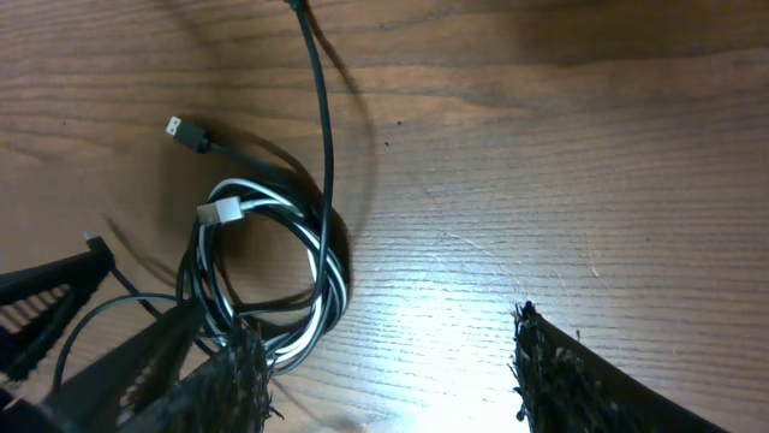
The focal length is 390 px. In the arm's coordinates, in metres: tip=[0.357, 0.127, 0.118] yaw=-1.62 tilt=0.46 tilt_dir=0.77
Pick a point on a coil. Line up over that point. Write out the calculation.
Coil: at (270, 260)
Spot straight below the gripper: (460, 252)
Offset right in the image ≈ -0.124 m
Offset up in the image ≈ -0.015 m
Image right, in the arm's axes = (cos(yaw), sin(yaw)) = (cos(-1.62), sin(-1.62)) = (-0.049, -0.999)
Image up, in the arm's axes = (-sin(yaw), cos(yaw)) = (0.999, -0.049)
Move = offset right * image right + offset up * image up = -0.124 * (-0.049, -0.999) + (-0.015) * (0.999, -0.049) = (-0.009, 0.125) m
Target = tip + move = (0.357, 0.127) + (-0.009, 0.125) = (0.348, 0.252) m
Distance to move = sqrt((-0.009)^2 + 0.125^2) = 0.125 m
Lined up before the move (within 0.02 m)? 0.125 >= 0.02, so no
